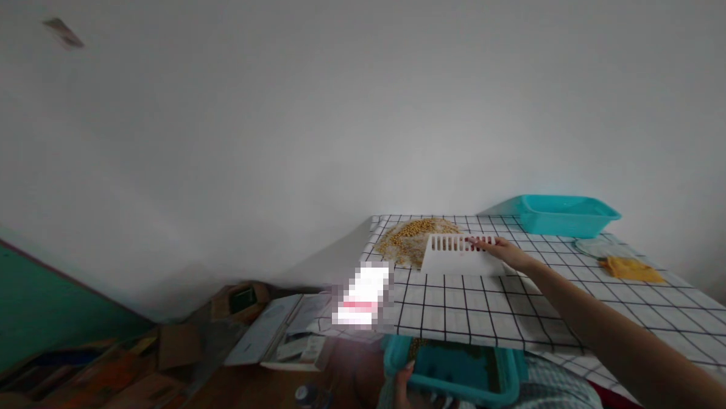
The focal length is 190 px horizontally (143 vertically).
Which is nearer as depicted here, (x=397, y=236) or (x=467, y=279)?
(x=467, y=279)

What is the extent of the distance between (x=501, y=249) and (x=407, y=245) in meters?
0.22

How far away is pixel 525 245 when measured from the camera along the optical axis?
41.5 centimetres

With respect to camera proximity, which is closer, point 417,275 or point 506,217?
point 417,275

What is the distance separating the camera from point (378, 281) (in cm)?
39.9

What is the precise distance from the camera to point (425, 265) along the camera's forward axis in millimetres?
407

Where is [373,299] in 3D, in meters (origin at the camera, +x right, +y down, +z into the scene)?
(0.023, 0.253, 0.390)

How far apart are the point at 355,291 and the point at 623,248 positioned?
628 millimetres

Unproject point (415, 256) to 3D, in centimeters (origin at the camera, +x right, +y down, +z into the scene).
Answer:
(12.8, 16.7, 44.8)

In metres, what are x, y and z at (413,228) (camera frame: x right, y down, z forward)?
(0.151, 0.094, 0.549)

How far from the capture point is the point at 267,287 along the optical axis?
129.2 cm

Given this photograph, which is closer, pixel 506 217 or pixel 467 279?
pixel 467 279

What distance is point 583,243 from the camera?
371mm

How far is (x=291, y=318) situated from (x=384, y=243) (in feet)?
2.84

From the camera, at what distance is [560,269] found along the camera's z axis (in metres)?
0.33

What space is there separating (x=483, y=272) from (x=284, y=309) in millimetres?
1098

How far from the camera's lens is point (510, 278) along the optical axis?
33.8cm

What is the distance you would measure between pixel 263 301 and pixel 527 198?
142.9 centimetres

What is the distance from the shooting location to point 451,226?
1.774 ft

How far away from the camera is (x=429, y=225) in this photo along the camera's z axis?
54.7 centimetres

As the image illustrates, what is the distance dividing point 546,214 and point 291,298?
1.29m
